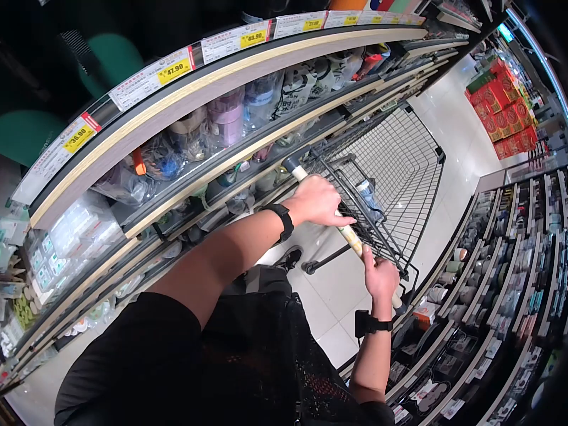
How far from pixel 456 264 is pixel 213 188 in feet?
6.37

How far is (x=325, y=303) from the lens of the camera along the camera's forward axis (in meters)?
1.46

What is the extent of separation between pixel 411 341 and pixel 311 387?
5.275 feet

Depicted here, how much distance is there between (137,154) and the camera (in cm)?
28.1

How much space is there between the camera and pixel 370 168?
109.3 centimetres

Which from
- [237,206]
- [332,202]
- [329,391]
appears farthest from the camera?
[237,206]

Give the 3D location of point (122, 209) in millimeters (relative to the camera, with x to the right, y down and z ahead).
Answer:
(-403, -8, 443)

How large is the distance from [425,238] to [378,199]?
960 millimetres

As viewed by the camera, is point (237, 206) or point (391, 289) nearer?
point (391, 289)

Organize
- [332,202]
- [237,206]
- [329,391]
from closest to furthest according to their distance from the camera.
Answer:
[329,391] → [332,202] → [237,206]

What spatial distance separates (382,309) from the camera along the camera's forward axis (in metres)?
0.42

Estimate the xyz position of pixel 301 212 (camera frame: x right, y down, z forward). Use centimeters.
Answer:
(3.4, -0.2, 42.9)

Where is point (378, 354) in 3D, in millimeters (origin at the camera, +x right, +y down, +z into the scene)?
(216, 305, 375)

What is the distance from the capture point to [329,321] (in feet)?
4.87

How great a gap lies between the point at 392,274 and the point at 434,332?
116.3 centimetres

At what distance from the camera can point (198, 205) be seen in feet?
2.73

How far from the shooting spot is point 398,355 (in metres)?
1.22

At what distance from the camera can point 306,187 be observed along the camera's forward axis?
45.4cm

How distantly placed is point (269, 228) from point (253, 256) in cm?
5.7

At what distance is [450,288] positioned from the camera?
4.136 ft

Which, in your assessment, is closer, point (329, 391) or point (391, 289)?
point (329, 391)

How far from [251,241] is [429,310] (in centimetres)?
166.3

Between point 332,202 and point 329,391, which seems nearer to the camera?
point 329,391
